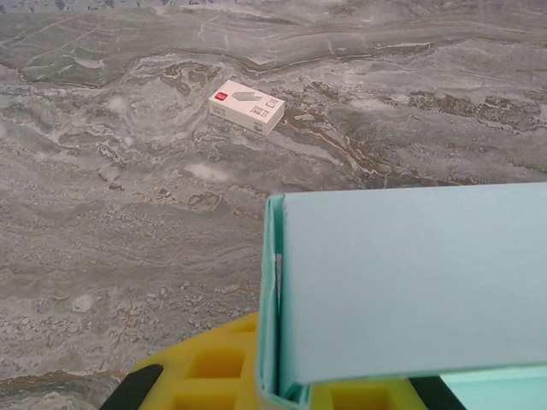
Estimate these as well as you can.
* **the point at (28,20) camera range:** 35.1 cm
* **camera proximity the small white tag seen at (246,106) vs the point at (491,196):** The point at (491,196)
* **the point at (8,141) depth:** 25.5 cm
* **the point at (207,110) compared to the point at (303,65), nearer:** The point at (207,110)
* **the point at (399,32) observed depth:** 36.9 cm
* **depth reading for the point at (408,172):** 25.4 cm
